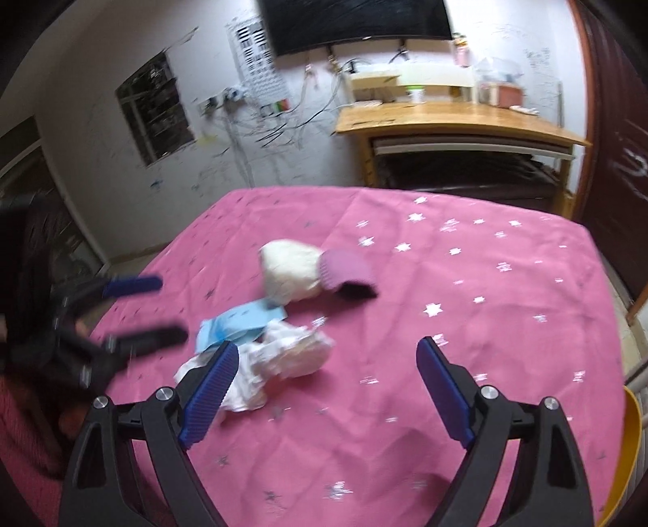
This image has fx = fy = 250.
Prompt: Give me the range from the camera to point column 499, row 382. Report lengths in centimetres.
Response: Around 11.6 cm

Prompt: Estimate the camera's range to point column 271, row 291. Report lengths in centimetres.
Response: Around 18.6 cm

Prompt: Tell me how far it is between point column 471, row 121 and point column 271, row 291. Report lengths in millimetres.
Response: Around 873 mm

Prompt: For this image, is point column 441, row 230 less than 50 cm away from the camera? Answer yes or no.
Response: Yes

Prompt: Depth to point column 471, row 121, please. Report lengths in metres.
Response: Around 0.616 m

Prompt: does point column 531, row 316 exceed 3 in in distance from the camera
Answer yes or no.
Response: Yes

